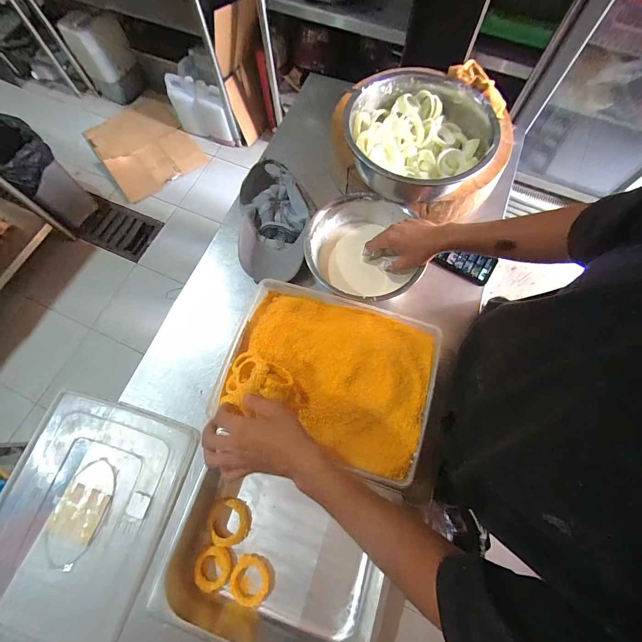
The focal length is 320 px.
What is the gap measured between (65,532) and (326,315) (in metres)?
0.58

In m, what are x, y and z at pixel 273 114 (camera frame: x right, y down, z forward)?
(-0.263, -1.135, 1.764)

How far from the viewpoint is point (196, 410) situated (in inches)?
23.89

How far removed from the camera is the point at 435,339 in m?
0.60

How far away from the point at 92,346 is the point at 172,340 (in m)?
1.18

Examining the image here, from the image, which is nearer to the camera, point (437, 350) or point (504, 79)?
point (437, 350)

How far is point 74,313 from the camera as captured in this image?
59.83 inches

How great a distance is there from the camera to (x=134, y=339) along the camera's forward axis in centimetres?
159.4

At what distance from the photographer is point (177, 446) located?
22.97 inches

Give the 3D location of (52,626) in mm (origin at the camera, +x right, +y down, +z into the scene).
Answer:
(-423, 481, 506)

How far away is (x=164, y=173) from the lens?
184.2 centimetres

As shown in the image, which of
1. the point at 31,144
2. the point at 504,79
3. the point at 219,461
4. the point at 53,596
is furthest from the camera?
the point at 31,144

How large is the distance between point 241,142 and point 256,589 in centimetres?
203.5

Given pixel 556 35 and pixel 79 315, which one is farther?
pixel 79 315

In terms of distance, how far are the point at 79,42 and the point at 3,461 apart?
6.807 feet

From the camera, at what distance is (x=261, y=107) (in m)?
1.72

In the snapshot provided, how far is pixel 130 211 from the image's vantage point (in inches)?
72.05

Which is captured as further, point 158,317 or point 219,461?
point 158,317

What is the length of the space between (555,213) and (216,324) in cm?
61.6

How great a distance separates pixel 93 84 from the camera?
6.348ft

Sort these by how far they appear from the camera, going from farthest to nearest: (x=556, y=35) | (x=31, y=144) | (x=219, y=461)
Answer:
(x=31, y=144)
(x=556, y=35)
(x=219, y=461)

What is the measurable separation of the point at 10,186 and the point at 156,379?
145.0cm

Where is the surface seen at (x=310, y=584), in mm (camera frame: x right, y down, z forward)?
(-17, 422, 516)
